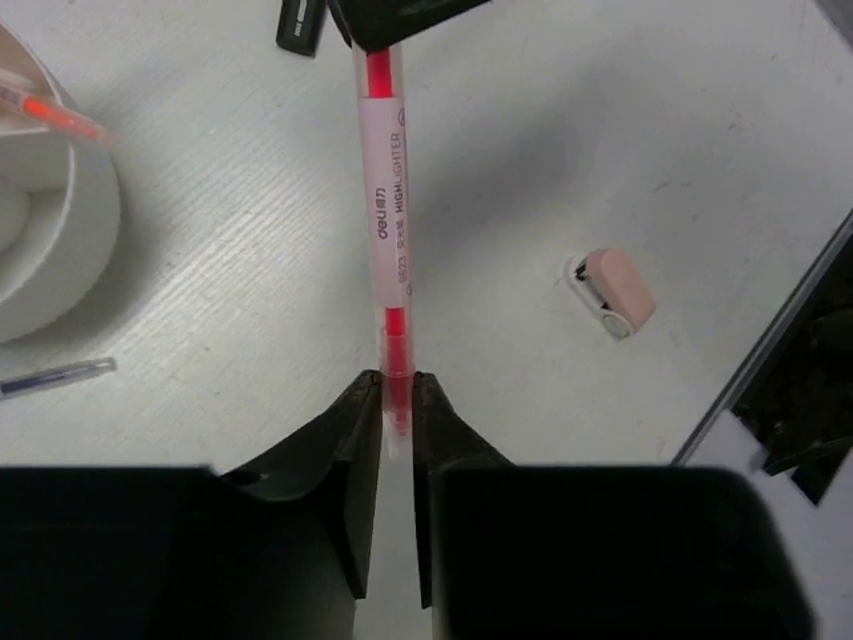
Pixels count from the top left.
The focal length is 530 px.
Input: How far from the tips of my gripper is the orange-pink pen at (19, 100)?
Output: 19.7cm
Input: State the lateral offset of the grey pen at (69, 374) with respect to the gripper tips.
Output: 18.7cm to the left
Input: depth of the grey pen at (69, 374)
Output: 28.7cm
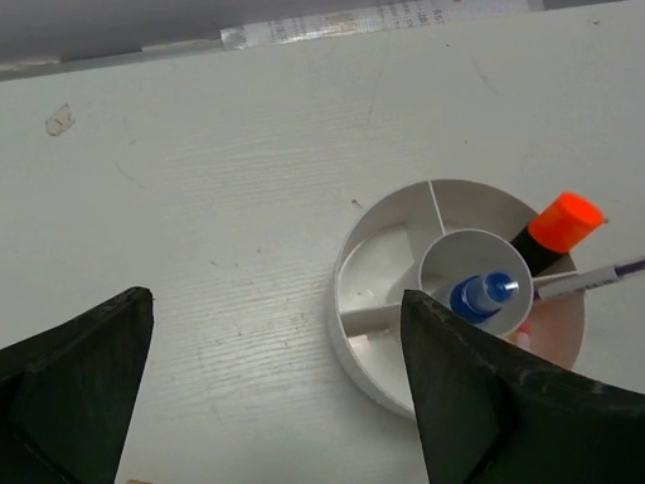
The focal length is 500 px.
Input: How far from the tips of my gripper is the orange-capped highlighter at (571, 217)?
Output: 19.6cm
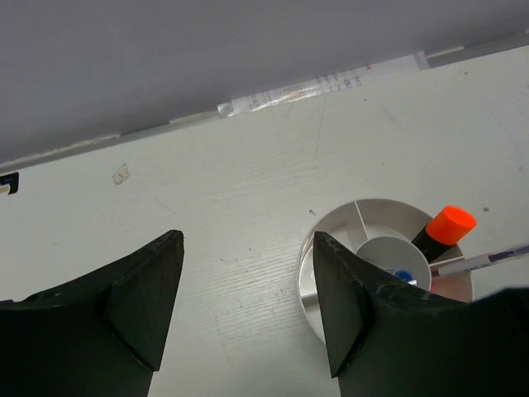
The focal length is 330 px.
Input: How far from the tips of my gripper is the orange-capped highlighter?
Output: 19.1cm
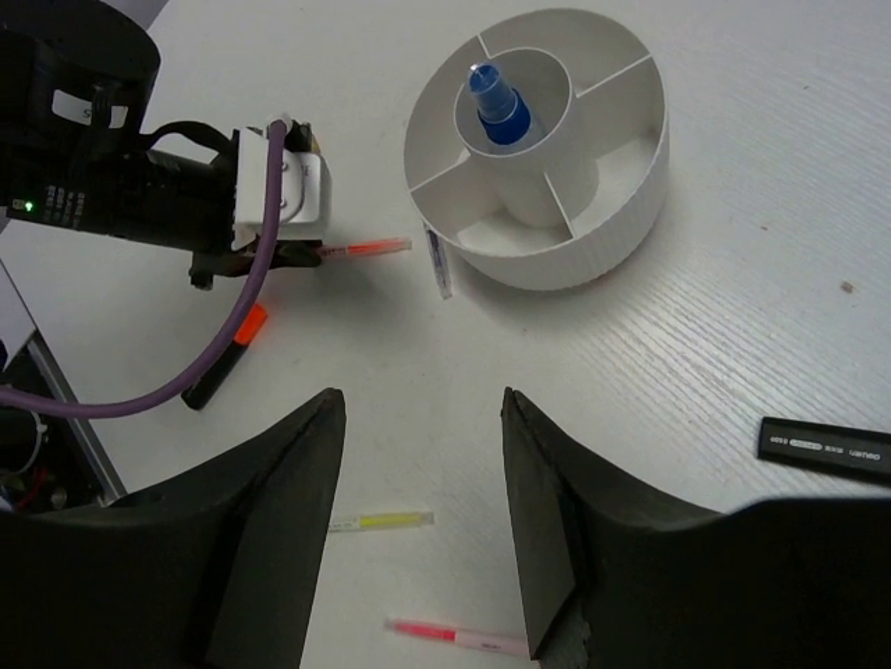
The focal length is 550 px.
Input: How far from the tips of my gripper is the pink pen at (462, 637)?
Output: 26.2cm
